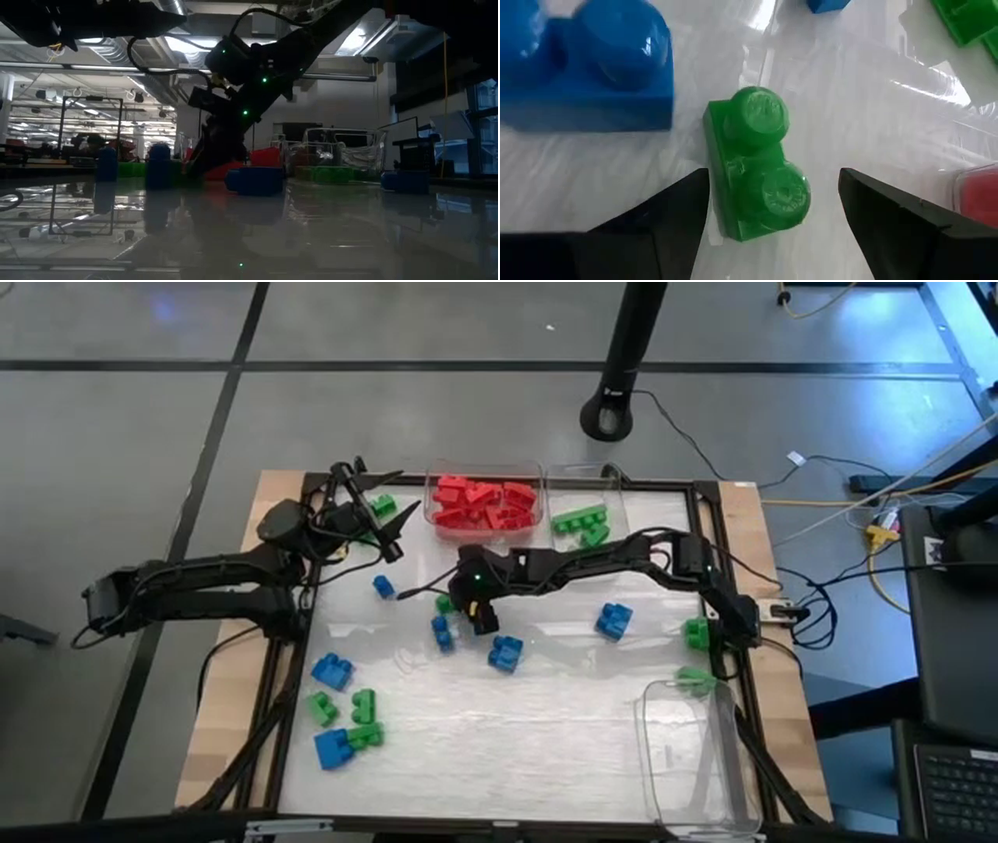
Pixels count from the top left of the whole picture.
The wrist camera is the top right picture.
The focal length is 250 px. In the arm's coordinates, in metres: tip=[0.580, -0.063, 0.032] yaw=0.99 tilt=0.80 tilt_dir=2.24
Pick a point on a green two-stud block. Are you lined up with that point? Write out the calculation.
Green two-stud block: at (755, 162)
Going straight down, the gripper lands at: (771, 182)
Gap right in the image ≈ -0.009 m
Gap up in the image ≈ 0.007 m
Image right, in the arm's axes = (cos(yaw), sin(yaw)) = (cos(0.99), sin(0.99)) = (0.549, 0.836)
Image up, in the arm's axes = (-sin(yaw), cos(yaw)) = (-0.836, 0.549)
Move = gap right × image right + gap up × image up = -0.009 × (0.549, 0.836) + 0.007 × (-0.836, 0.549) = (-0.011, -0.004) m
New position = tip + move = (0.580, -0.063) + (-0.011, -0.004) = (0.569, -0.067) m
Distance to move = √((-0.011)² + (-0.004)²) = 0.012 m
Lined up (within 0.02 m)? 0.012 < 0.02, so yes
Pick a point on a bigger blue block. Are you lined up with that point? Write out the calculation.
Bigger blue block: at (586, 74)
Going straight down, the gripper lands at: (771, 182)
Gap right in the image ≈ -0.073 m
Gap up in the image ≈ 0.027 m
Image right, in the arm's axes = (cos(yaw), sin(yaw)) = (cos(0.99), sin(0.99)) = (0.549, 0.836)
Image up, in the arm's axes = (-sin(yaw), cos(yaw)) = (-0.836, 0.549)
Move = gap right × image right + gap up × image up = -0.073 × (0.549, 0.836) + 0.027 × (-0.836, 0.549) = (-0.063, -0.046) m
New position = tip + move = (0.580, -0.063) + (-0.063, -0.046) = (0.517, -0.109) m
Distance to move = √((-0.063)² + (-0.046)²) = 0.078 m
Lined up (within 0.02 m)? 0.078 ≥ 0.02, so no
